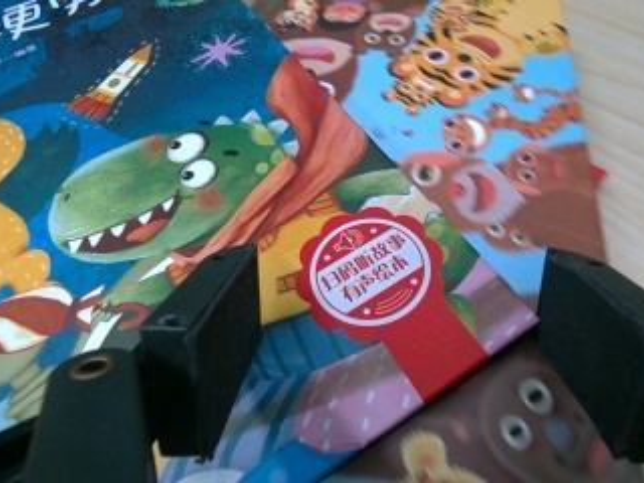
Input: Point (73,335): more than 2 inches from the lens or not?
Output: Yes
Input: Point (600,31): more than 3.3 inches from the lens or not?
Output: Yes
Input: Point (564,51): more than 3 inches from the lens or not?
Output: Yes
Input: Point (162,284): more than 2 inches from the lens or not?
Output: Yes
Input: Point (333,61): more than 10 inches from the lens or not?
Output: No
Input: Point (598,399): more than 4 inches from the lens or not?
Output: No
